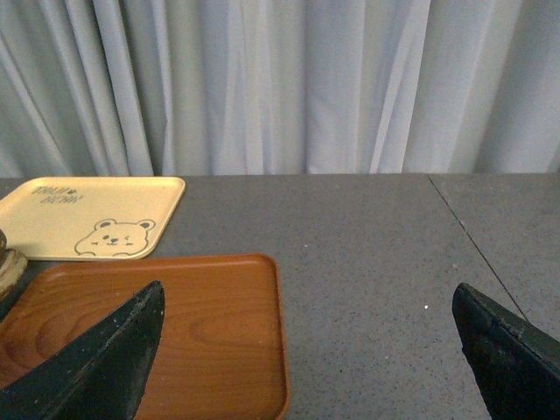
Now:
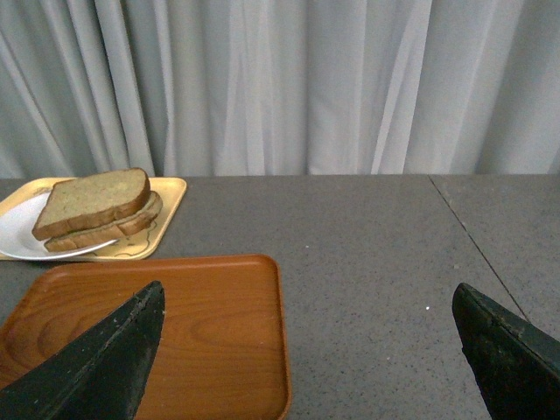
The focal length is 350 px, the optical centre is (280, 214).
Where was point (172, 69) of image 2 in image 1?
[171, 68]
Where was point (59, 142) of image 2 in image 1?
[58, 141]
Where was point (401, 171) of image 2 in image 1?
[400, 171]
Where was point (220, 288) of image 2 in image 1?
[219, 287]
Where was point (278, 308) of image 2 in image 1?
[277, 307]
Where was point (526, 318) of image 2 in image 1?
[524, 318]
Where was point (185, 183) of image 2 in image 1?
[183, 182]
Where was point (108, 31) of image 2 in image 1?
[106, 29]
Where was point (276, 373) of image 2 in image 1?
[274, 372]
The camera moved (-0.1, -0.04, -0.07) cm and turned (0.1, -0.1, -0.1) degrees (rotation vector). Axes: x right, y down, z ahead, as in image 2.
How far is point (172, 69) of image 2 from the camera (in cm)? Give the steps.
Same point in image 1: (171, 68)
Lens distortion: small
Corrected for the turn = (171, 68) rotated by (-0.1, 0.1, 0.1) degrees = (172, 69)
Shift in x = 172 - 172 = 0 px, too small to triangulate
Estimated depth ≈ 57.8 cm
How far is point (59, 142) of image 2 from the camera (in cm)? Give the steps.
Same point in image 1: (58, 141)
Lens distortion: small
Corrected for the turn = (58, 141) rotated by (-0.1, 0.1, 0.1) degrees = (59, 141)
Shift in y = 141 - 142 = -1 px, too small to triangulate
Estimated depth ≈ 67.5 cm
